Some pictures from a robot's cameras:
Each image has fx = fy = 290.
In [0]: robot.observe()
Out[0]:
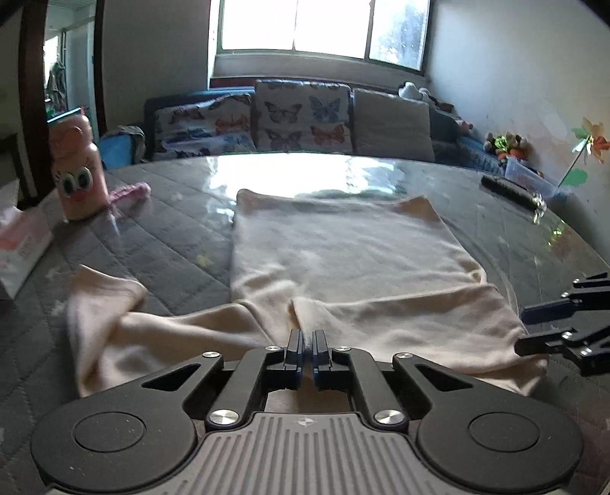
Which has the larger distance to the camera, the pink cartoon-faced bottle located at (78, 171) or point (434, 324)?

I'd go with the pink cartoon-faced bottle located at (78, 171).

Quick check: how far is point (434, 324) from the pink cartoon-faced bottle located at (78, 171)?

Approximately 46.6 cm.

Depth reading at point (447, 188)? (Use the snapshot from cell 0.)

Looks like 51.4 cm.

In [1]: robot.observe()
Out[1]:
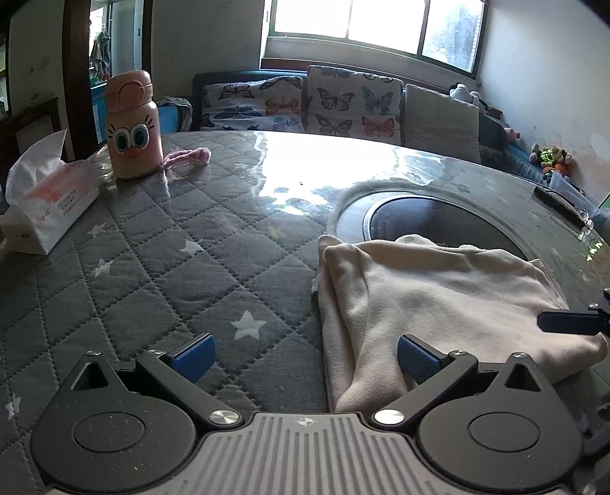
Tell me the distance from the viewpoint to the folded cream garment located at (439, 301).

Its depth is about 19.1 cm.

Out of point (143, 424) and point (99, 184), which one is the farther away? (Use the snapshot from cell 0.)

The farther one is point (99, 184).

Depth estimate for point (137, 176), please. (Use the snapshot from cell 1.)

About 33.1 cm from the camera.

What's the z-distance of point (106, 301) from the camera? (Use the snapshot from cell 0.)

About 19.6 cm from the camera.

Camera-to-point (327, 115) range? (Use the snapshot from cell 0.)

160.6 cm or so.

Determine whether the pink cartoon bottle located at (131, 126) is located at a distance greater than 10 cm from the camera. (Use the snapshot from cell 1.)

Yes

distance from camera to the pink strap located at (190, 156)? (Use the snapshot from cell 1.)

I'd estimate 34.9 cm.

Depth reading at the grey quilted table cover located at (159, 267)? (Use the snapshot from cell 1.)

Its depth is about 21.9 cm.

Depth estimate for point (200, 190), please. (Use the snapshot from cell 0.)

39.8 cm or so.

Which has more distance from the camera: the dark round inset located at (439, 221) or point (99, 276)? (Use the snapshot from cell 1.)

the dark round inset located at (439, 221)

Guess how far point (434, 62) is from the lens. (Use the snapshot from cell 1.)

I'd estimate 200.6 cm.

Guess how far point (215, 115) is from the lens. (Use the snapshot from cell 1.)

The camera is 141.2 cm from point (215, 115).

